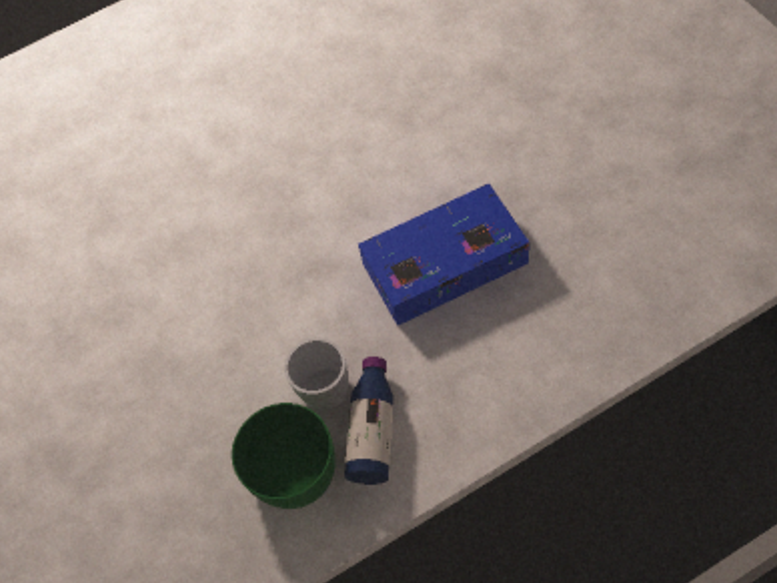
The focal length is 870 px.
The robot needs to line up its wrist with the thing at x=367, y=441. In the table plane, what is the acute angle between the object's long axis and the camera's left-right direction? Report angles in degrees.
87°
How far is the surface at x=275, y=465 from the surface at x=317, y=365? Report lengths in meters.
0.14 m
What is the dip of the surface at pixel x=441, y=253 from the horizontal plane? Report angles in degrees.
0°
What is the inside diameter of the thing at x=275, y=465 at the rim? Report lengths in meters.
0.11 m
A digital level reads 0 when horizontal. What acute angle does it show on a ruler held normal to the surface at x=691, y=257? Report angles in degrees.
90°
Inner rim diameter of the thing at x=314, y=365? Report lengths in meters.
0.07 m
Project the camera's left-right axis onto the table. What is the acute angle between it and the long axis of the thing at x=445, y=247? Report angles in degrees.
26°
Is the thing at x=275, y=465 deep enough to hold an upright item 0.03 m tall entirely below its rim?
yes
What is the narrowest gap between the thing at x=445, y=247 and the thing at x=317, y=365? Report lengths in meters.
0.09 m
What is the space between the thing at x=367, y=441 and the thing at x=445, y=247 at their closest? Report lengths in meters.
0.06 m
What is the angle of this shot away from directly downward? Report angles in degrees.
30°
